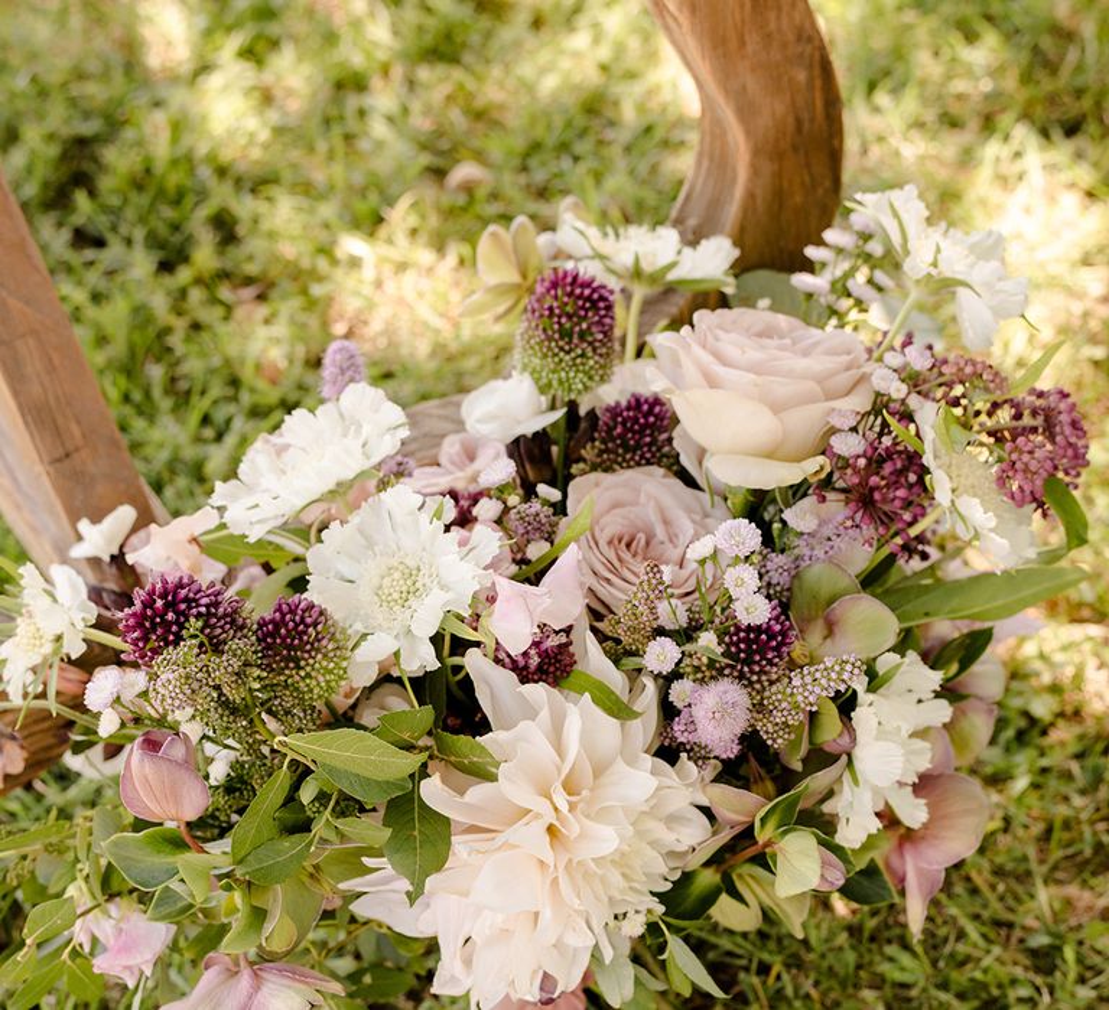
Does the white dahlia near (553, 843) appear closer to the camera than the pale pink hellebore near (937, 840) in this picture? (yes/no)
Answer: Yes
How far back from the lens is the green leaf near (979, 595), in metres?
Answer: I'd estimate 0.665 metres.
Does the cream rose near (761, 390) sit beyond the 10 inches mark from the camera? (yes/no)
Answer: Yes
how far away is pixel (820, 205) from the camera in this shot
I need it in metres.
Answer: It's 0.737 metres away.
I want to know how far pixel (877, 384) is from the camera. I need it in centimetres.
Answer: Depth: 59.5 centimetres.
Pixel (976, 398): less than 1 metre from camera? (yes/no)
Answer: Yes
